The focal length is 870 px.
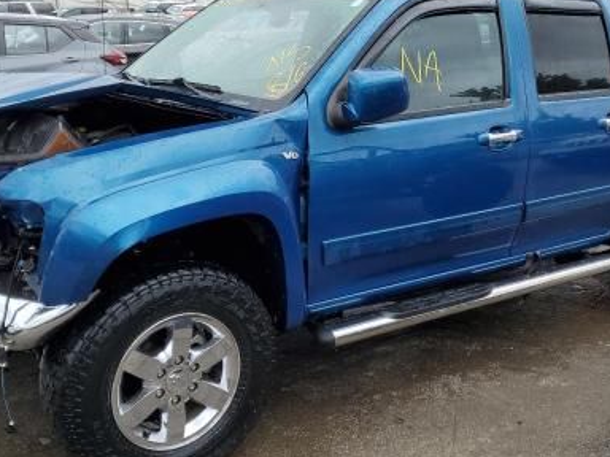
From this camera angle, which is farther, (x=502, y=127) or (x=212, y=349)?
(x=502, y=127)

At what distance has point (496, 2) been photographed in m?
4.12

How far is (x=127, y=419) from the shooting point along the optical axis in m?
3.14

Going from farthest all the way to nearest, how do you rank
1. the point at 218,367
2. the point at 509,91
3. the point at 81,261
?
the point at 509,91 → the point at 218,367 → the point at 81,261

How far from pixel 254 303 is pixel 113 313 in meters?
0.57

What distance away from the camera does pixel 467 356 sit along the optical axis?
466 cm

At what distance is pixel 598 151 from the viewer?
4.45 metres

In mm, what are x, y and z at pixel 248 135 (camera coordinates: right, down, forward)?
(-212, -348, 3282)

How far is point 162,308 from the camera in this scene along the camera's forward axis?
3.09 metres

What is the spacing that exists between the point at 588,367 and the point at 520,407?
68 cm

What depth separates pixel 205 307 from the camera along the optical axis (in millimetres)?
3198

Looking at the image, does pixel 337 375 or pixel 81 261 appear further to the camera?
pixel 337 375

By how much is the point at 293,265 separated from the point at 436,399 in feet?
3.91

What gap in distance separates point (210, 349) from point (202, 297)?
0.23 m

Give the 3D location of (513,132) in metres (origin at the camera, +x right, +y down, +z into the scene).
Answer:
(0.95, -0.44, 4.01)

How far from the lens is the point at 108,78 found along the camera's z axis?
12.1 ft

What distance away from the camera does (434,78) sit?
386 centimetres

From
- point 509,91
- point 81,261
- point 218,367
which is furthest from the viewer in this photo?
point 509,91

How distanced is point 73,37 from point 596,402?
912 cm

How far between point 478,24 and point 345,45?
2.73ft

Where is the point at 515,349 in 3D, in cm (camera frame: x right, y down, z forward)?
(115, 66, 477)

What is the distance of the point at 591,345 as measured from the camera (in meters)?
4.87
